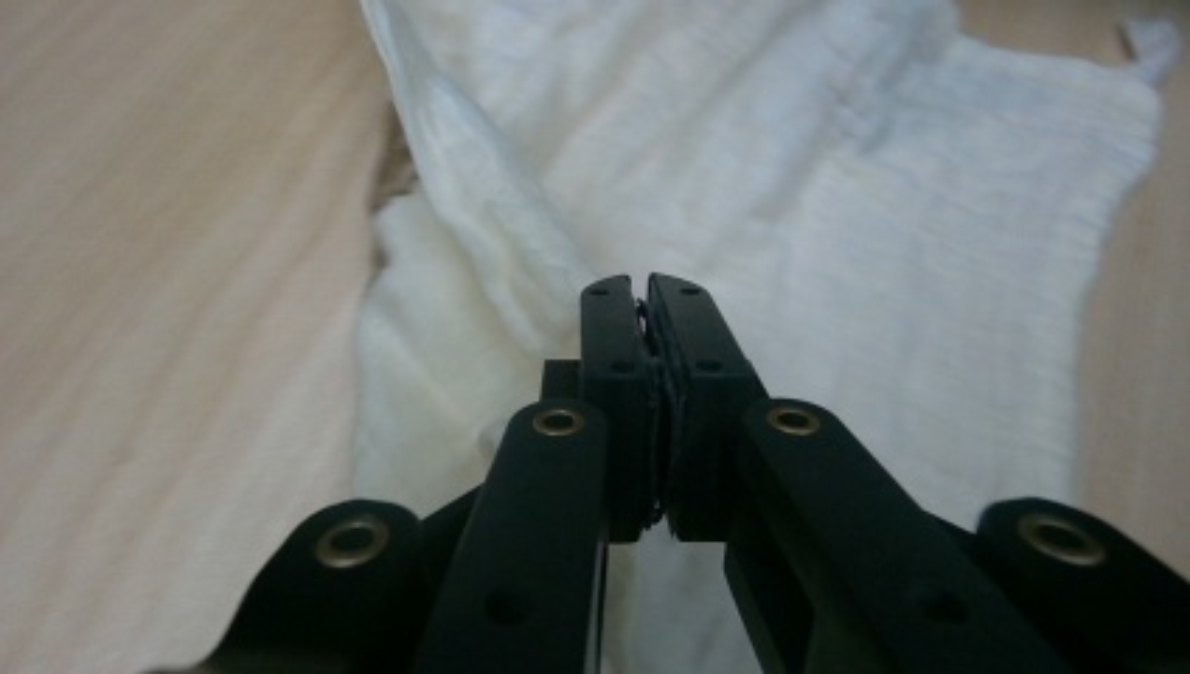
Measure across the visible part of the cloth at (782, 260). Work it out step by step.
Actual span ≈ 18.8 cm
Opposite edges: (388, 255), (1095, 264)
Span in pixels = √((1095 - 388)² + (264 - 255)²) = 707 px
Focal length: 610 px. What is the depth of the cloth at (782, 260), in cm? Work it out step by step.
Distance from the camera = focal length × actual span / span in pixels = 610 × 18.8 / 707 = 16.2 cm
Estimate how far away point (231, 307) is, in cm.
15.2
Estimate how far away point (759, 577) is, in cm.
7.3
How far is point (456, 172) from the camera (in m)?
0.16
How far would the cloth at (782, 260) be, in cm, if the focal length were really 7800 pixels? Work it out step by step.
Distance from the camera = focal length × actual span / span in pixels = 7800 × 18.8 / 707 = 207.4 cm
